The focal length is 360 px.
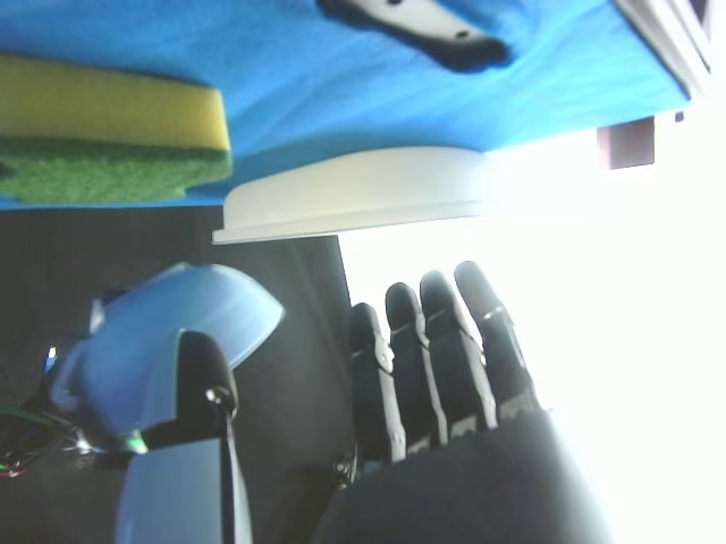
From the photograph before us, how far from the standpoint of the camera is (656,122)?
0.667 ft

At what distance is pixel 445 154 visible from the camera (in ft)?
0.714

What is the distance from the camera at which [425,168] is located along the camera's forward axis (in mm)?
212

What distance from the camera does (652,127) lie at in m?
0.204
